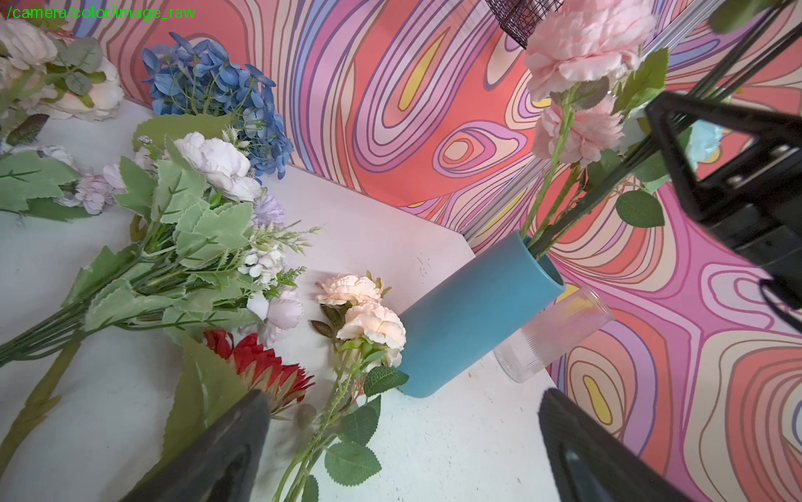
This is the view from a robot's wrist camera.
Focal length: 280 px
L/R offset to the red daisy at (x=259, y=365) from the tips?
3.8 inches left.

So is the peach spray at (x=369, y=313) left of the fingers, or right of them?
Left.

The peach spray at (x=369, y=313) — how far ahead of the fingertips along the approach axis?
6.8 inches.

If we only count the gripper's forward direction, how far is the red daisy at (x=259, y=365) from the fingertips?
3.1 inches.

